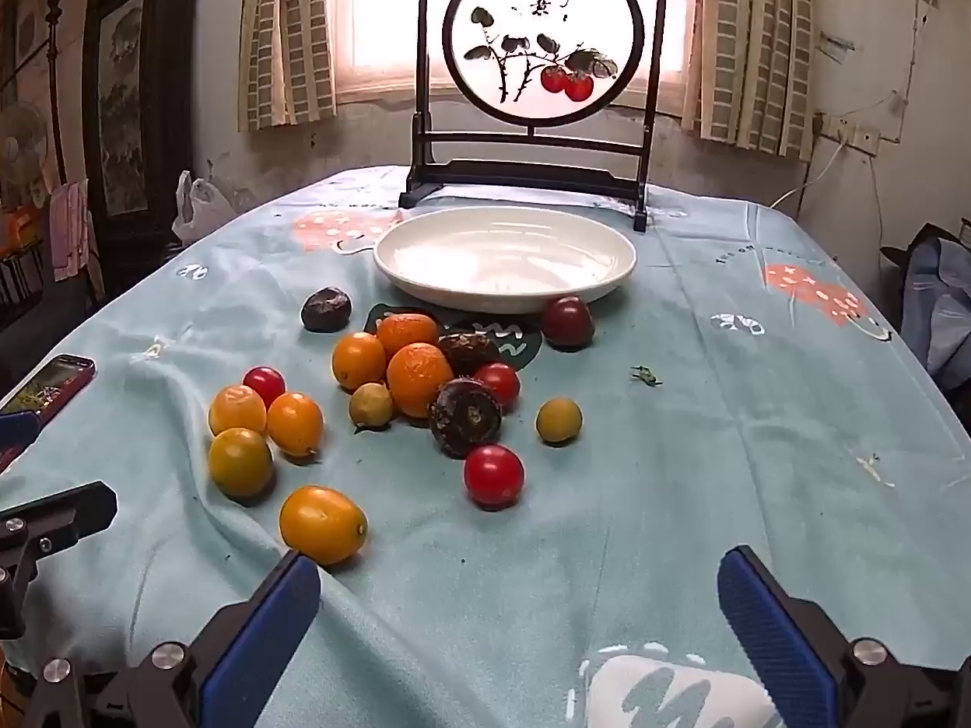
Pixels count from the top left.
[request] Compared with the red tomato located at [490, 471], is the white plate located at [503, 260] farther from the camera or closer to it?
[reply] Farther.
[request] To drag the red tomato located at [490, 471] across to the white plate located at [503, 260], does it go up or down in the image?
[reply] Up.
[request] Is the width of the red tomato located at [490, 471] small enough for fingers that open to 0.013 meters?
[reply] No.
